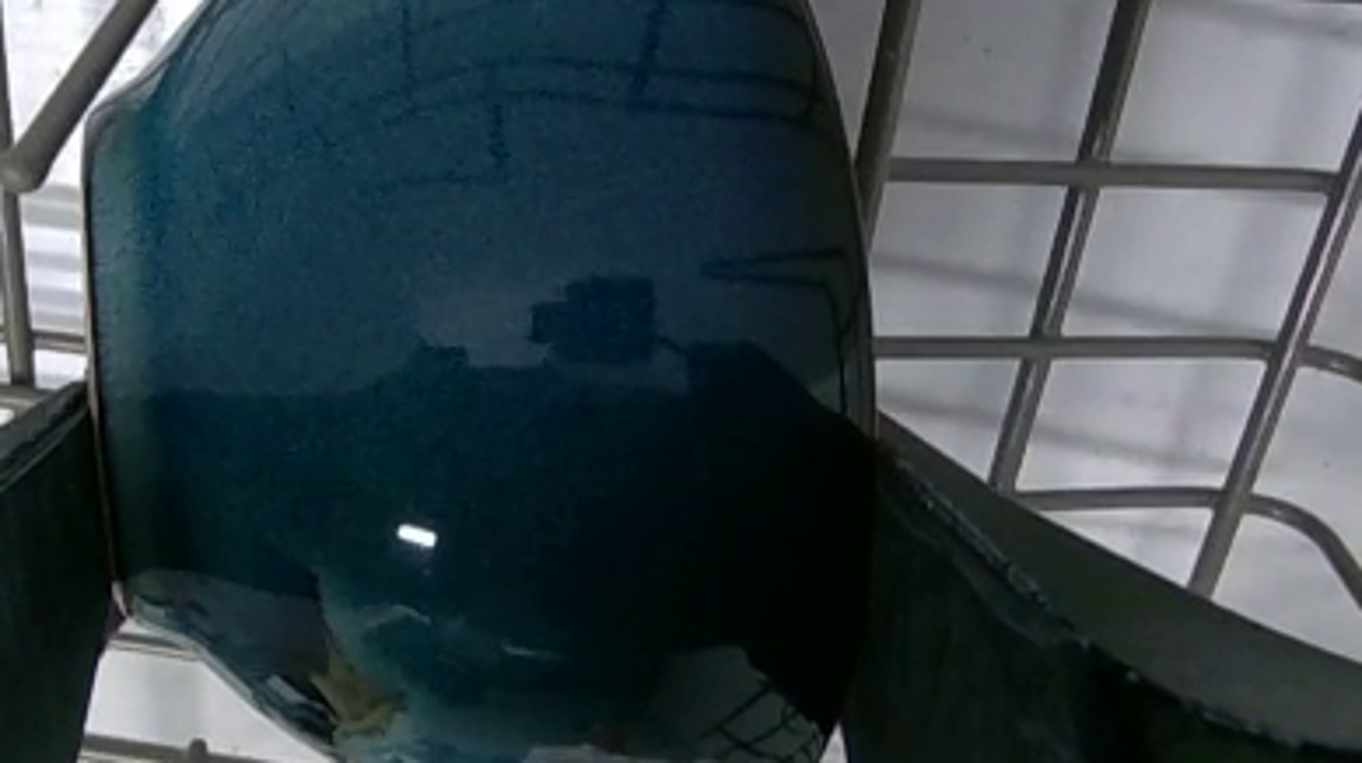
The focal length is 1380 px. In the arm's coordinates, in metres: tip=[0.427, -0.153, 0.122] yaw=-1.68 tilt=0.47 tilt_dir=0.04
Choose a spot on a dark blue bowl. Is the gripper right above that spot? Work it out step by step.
Dark blue bowl: pixel (481, 281)
Spot straight below the gripper: (472, 416)
Offset right in the image: about 0.004 m
Offset up in the image: about 0.026 m
Image right, in the arm's axes = (cos(yaw), sin(yaw)) = (cos(-1.68), sin(-1.68)) = (-0.109, -0.994)
Image up, in the arm's axes = (-sin(yaw), cos(yaw)) = (0.994, -0.109)
Move = offset right * image right + offset up * image up = 0.004 * (-0.109, -0.994) + 0.026 * (0.994, -0.109) = (0.025, -0.007) m
Goal = tip + move = (0.427, -0.153) + (0.025, -0.007) = (0.452, -0.160) m
Length of the move = sqrt(0.025^2 + (-0.007)^2) = 0.026 m
Lined up (within 0.02 m)? 0.026 >= 0.02, so no
